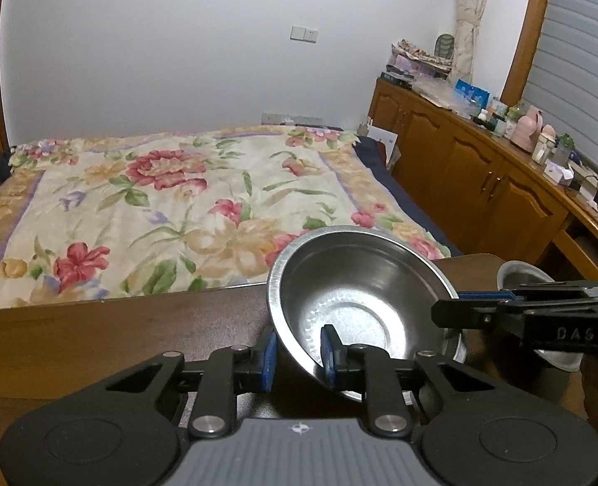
what depth is the point at column 438, row 91 at
A: 1.506 m
B: 3.001 m
C: 0.755 m
D: 0.379 m
A
Measure how far the point at column 187, row 190 and the point at column 562, row 256 are from each other.
A: 3.103 m
B: 1.446 m
C: 0.314 m
D: 0.674 m
B
Can you tell if the point at column 187, row 190 is closer to the camera than the point at column 262, row 355?
A: Yes
B: No
B
Length of the straight line joining the point at column 438, row 91 and the point at column 462, row 113?
A: 0.447 m
B: 0.218 m
B
Which of the point at column 161, row 294 and the point at column 562, row 256 is at the front, depth-wise?
A: the point at column 161, row 294
B: the point at column 562, row 256
A
Tell me how far into the scene the point at column 263, row 11 sits, measured from the camera.
A: 1.407 m
B: 0.321 m
C: 0.672 m
D: 0.153 m
A
